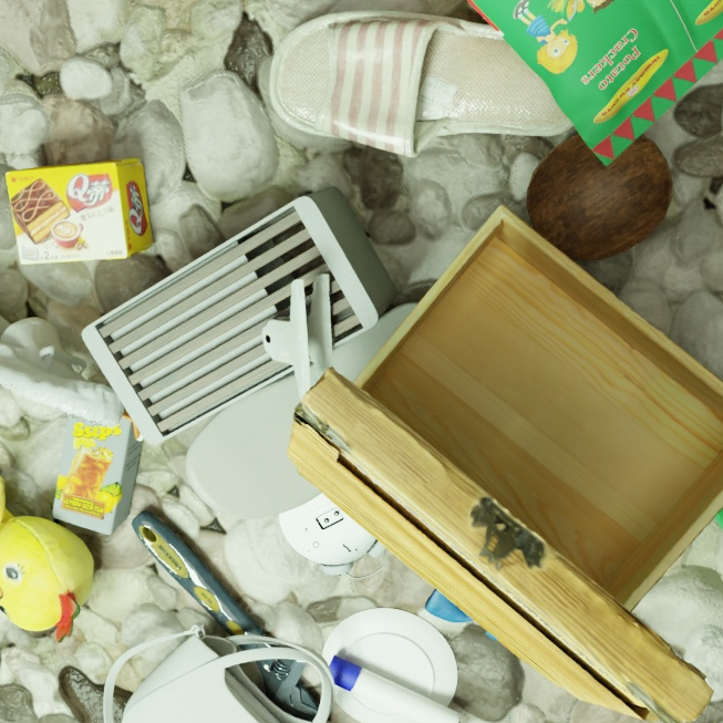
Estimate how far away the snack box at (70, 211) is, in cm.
90.3
